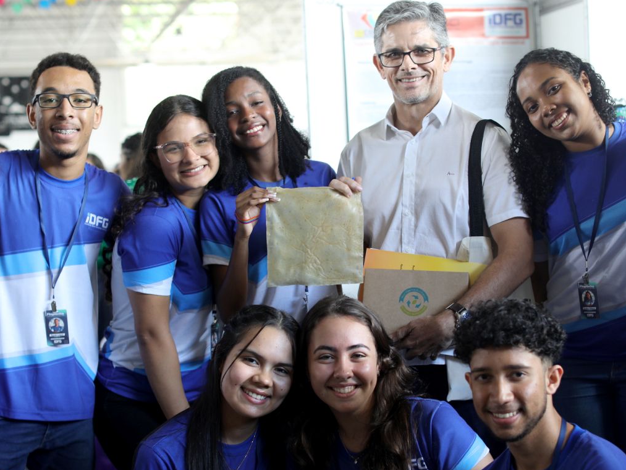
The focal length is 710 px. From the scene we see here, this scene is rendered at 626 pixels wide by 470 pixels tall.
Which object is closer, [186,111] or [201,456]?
[201,456]

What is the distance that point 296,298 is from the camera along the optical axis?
259cm

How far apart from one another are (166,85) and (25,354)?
41.6 feet

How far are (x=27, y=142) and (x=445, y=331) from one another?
54.7ft

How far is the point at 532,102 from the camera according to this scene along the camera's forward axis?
2.55m

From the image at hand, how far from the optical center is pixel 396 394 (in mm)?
2190

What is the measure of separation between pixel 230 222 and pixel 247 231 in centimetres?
20

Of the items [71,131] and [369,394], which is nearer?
[369,394]

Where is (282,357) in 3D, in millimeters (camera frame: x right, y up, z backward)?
(-98, -390, -2256)

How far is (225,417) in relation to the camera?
2304mm

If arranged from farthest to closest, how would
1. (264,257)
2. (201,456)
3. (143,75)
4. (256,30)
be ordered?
(256,30) > (143,75) > (264,257) > (201,456)

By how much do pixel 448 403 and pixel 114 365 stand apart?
126cm

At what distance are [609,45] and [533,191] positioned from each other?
157 centimetres

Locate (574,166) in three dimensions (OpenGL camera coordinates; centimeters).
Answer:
(95, 25, -256)

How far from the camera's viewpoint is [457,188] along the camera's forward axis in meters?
2.53

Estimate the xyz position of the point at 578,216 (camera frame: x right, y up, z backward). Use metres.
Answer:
(0.95, 0.06, -2.52)

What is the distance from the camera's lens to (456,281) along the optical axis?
2.41 m

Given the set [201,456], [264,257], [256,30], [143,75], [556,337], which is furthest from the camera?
[256,30]

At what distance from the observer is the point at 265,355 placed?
7.34 feet

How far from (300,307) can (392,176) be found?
591 millimetres

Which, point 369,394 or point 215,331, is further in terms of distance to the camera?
point 215,331

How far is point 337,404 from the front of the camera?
2146 mm

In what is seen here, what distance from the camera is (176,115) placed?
2.61 m
